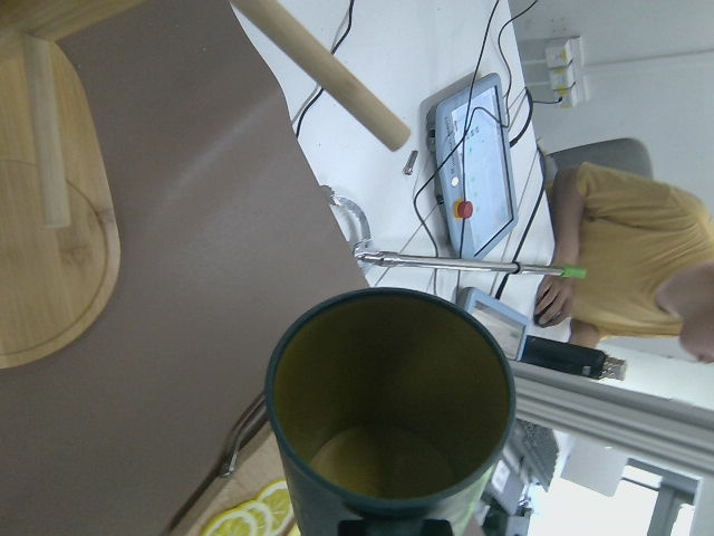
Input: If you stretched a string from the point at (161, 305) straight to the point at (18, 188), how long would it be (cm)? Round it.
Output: 13
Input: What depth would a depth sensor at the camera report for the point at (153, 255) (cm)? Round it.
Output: 39
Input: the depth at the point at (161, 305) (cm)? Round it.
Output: 40
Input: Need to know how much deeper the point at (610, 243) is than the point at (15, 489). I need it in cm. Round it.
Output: 97
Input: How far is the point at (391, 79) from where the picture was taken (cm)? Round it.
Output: 75
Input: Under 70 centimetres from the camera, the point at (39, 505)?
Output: yes
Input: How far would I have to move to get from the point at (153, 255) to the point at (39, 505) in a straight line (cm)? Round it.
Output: 19
